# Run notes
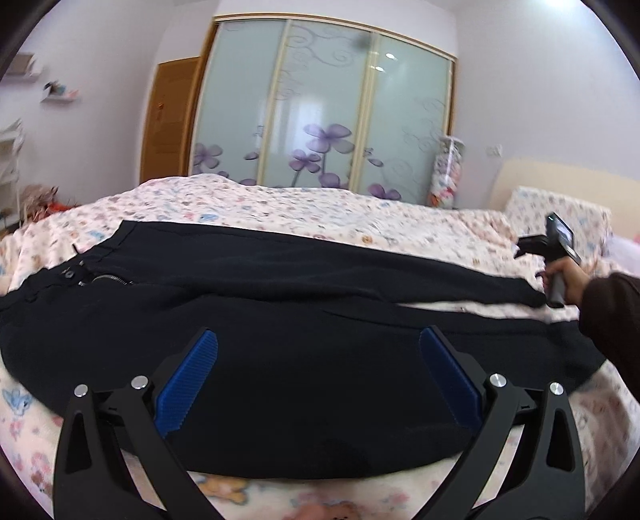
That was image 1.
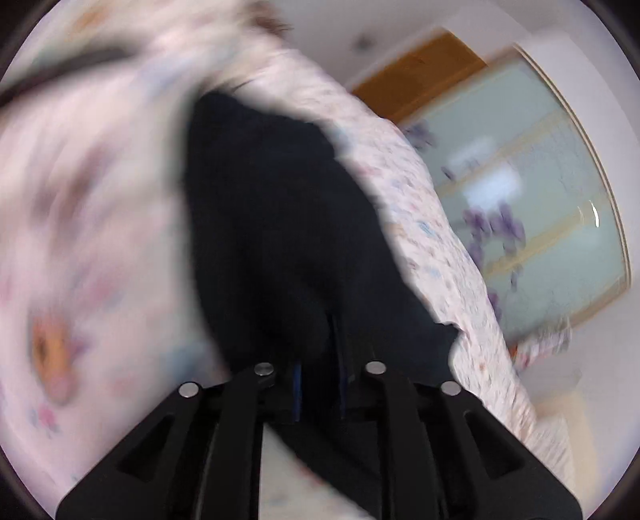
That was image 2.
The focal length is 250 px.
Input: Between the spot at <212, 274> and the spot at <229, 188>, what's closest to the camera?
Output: the spot at <212, 274>
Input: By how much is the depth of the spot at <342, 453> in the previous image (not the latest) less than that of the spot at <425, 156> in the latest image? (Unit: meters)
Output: 1.81 m
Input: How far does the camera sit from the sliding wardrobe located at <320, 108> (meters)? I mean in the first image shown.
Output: about 1.88 m
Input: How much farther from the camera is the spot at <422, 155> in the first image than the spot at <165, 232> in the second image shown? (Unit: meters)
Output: 1.94 m
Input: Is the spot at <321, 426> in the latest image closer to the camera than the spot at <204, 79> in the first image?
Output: yes
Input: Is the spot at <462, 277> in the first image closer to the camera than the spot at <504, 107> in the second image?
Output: yes
